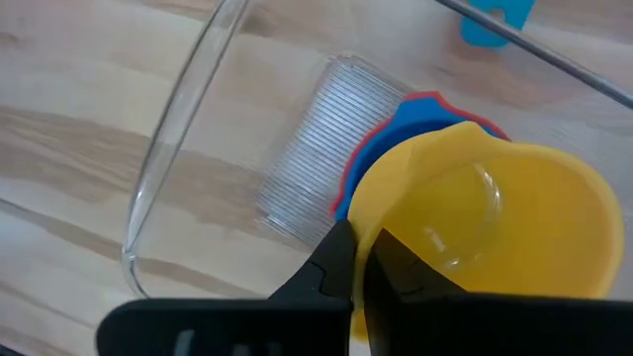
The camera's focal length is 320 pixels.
**Give me the direct distance from pixel <279, 190> to pixel <339, 136>. Use centimetres. Round it.**
6

**What distance separates pixel <339, 136> from the camera? Use centimetres. Round it.**
21

**Compute the depth of pixel <539, 61> in camera coordinates. Use centimetres. Round it.**
18

